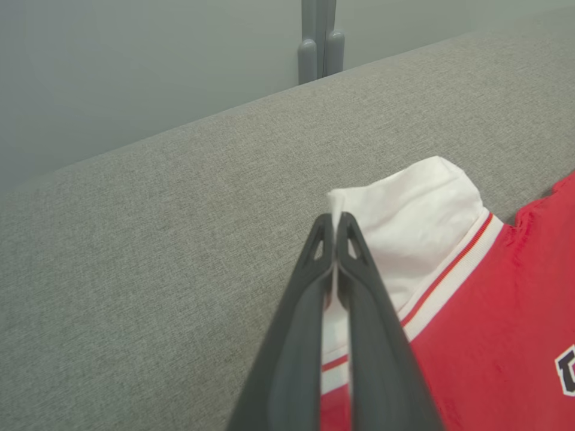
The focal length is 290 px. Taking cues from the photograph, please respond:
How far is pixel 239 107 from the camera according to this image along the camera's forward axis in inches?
12.16

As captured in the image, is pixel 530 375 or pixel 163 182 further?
pixel 163 182

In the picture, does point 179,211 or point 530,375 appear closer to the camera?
point 530,375

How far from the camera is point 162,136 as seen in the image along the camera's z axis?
280mm

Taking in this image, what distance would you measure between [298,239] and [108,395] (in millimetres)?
138

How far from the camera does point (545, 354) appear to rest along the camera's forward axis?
0.503 ft

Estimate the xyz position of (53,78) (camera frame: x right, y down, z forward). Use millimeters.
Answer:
(-326, -192, 423)

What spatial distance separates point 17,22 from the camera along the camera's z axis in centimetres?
35.7

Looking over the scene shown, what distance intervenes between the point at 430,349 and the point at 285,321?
0.133 m

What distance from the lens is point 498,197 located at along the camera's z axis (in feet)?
0.677

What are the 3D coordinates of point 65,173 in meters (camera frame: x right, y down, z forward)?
(-0.186, -0.035, 0.261)

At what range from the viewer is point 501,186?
21.1 cm

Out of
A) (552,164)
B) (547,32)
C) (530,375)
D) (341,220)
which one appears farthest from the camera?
(547,32)

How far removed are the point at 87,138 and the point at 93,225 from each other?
373mm

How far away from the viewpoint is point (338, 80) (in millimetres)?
313

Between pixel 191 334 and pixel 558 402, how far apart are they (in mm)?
214

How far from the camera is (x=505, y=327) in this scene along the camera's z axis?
0.528 feet

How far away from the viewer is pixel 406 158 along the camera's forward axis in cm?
23.0

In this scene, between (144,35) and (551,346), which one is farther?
(144,35)

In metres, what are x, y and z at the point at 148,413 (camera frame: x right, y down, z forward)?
(-0.073, 0.105, 0.162)

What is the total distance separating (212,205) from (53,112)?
0.406 meters

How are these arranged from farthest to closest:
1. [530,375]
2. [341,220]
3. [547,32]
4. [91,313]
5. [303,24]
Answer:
[303,24] > [547,32] > [91,313] > [530,375] > [341,220]

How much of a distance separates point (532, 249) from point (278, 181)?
0.611 feet
